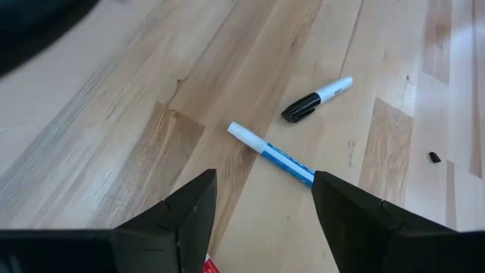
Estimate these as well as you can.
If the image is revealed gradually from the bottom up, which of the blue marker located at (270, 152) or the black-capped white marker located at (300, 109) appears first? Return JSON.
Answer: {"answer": "the blue marker"}
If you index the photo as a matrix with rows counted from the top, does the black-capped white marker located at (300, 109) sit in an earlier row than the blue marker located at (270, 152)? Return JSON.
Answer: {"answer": "yes"}
